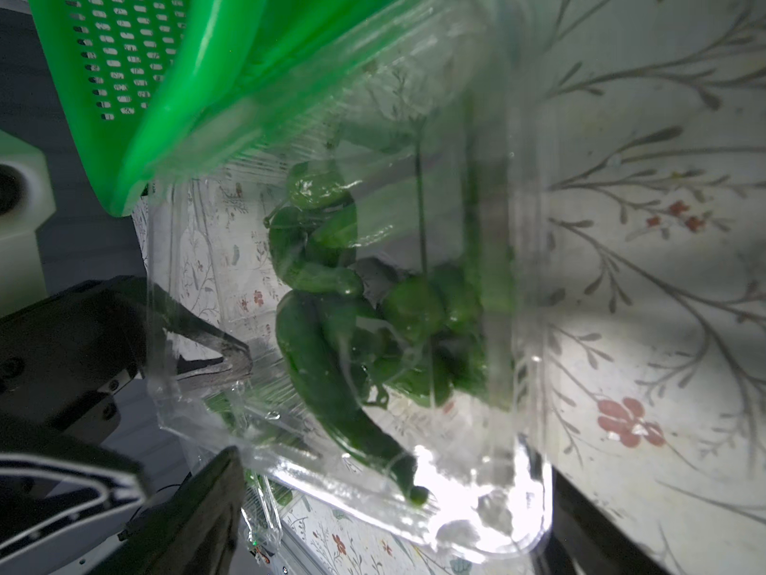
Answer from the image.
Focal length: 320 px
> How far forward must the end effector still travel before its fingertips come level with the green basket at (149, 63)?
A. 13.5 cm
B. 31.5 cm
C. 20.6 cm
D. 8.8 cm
C.
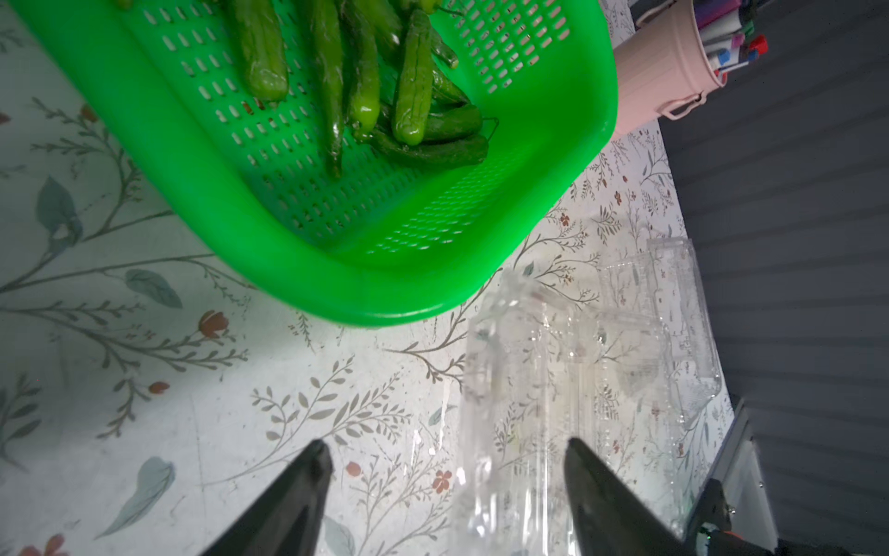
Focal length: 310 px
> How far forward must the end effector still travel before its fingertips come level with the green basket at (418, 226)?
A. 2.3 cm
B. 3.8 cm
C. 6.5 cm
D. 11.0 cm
D.
